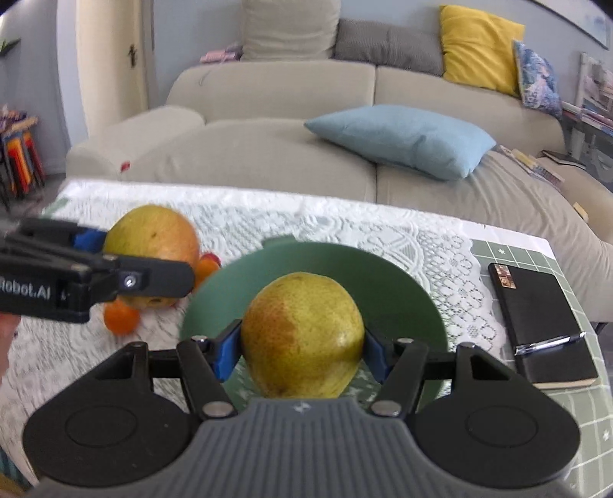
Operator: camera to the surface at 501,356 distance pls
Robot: 0.251m
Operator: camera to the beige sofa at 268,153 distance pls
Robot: 0.689m
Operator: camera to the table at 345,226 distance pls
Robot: 0.449m
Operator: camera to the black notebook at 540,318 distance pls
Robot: 0.272m
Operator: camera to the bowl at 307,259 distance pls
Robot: 0.273m
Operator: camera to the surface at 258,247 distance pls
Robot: 0.404m
